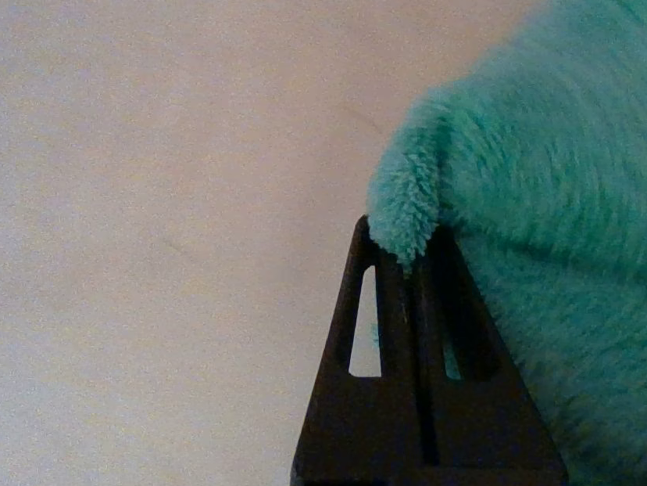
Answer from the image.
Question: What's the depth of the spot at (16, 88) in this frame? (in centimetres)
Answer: 20.6 cm

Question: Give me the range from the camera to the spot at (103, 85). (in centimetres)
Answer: 20.1 cm

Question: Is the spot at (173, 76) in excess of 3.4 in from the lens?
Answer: yes

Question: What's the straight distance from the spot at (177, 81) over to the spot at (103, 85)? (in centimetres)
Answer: 3.2 cm

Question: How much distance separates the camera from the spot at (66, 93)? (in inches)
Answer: 7.9 in

